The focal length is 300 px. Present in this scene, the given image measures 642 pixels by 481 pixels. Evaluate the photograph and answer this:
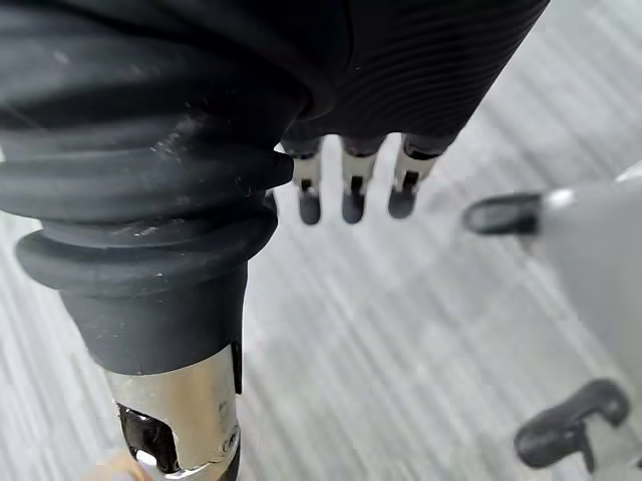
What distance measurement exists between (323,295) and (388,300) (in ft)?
0.43

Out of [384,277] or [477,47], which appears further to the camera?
[384,277]

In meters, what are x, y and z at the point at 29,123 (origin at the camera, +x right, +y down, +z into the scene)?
(-0.046, -0.021, 0.048)

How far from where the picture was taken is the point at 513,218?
0.50 metres

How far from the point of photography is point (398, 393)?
1.893 ft

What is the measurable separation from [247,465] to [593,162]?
0.92 m

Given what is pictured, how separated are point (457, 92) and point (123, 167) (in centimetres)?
7.2

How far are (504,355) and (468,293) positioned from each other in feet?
0.38

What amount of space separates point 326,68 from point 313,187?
0.09m

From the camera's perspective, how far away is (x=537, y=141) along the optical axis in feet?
1.60

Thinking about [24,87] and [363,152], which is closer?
[24,87]

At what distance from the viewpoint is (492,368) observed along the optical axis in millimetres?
520

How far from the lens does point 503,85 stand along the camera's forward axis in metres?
0.50

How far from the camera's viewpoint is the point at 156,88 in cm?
4.6

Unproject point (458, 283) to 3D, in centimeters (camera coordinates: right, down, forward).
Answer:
(25.6, 5.4, 53.4)

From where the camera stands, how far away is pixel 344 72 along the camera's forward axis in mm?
62

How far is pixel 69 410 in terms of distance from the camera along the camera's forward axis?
1009 millimetres

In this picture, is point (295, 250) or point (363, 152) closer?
point (363, 152)

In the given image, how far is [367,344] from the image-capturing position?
0.59 metres

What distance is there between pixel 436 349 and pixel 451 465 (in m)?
0.21

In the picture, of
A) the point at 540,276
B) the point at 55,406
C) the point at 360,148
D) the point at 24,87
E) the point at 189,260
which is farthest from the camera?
the point at 55,406

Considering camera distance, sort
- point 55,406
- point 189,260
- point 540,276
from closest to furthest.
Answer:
point 189,260 → point 540,276 → point 55,406

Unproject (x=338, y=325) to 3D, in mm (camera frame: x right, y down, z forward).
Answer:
(50, 148, 615)
